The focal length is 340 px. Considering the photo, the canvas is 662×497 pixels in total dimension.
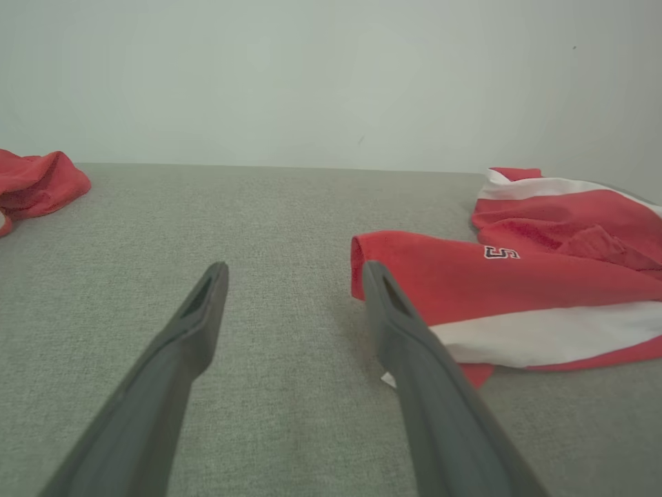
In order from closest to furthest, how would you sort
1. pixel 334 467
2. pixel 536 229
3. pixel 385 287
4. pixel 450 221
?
pixel 385 287 → pixel 334 467 → pixel 536 229 → pixel 450 221

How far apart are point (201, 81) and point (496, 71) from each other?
1.757 feet

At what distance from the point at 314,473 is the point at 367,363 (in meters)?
0.07

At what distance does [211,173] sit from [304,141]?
0.27 metres

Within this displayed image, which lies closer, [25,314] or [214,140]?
[25,314]

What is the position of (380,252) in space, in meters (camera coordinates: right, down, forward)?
(0.028, 0.003, 0.192)

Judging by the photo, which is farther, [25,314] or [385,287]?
[25,314]

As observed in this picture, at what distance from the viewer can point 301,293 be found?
237 mm

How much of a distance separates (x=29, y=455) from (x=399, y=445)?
0.590ft

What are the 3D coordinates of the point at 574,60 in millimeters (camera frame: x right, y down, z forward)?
(465, -361, 683)

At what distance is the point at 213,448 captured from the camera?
15.1 centimetres

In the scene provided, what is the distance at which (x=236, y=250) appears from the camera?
0.872 ft

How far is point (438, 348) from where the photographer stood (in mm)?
76

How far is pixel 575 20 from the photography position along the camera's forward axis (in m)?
0.64

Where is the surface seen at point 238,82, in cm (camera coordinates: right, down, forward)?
(-15.4, -27.9, 55.2)

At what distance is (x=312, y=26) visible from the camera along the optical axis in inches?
21.32

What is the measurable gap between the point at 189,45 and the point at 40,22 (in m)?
0.22

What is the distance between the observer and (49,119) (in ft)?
1.64

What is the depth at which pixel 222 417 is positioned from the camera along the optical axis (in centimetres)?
16.2

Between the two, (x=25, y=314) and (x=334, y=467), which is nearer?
(x=334, y=467)

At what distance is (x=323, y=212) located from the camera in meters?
0.34

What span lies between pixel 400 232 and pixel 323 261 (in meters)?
0.09

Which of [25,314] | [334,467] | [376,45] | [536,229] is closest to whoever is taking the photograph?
[334,467]
